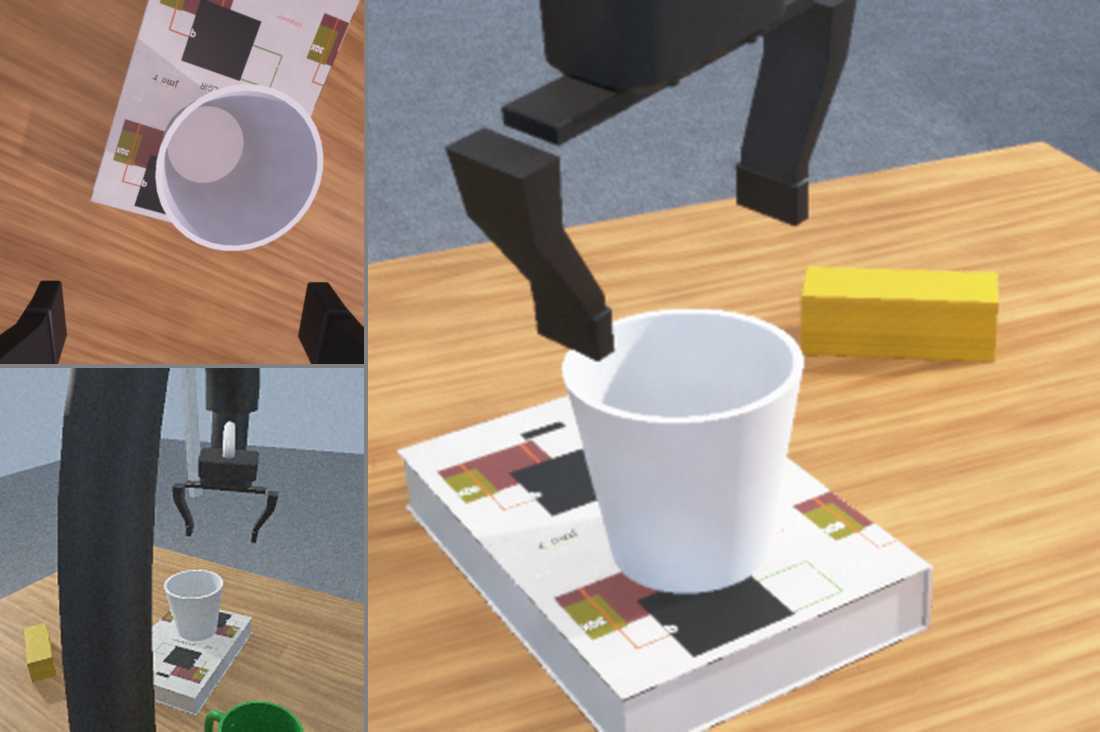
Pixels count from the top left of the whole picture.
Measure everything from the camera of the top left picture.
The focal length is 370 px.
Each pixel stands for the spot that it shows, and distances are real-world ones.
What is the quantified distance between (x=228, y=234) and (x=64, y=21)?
18.1cm

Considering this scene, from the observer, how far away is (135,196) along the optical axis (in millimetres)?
261

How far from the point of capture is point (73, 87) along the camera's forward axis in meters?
0.261

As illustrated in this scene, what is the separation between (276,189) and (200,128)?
68 millimetres

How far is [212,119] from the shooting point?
0.826 feet

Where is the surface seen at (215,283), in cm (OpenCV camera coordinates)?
(2.9, 8.9, 32.6)

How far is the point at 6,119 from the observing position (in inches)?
10.19

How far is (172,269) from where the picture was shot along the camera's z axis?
31.6 centimetres

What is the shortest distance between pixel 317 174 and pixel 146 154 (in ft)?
0.372

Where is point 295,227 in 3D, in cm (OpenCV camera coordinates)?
(9.7, 4.0, 32.4)

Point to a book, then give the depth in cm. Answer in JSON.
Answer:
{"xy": [204, 63], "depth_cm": 24.4}

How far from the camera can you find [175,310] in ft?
1.074

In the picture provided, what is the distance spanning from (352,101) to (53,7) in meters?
0.235

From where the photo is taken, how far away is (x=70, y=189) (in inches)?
11.06

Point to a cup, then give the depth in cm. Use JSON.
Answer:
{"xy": [239, 167], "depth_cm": 25.9}

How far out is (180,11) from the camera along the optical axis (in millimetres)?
233
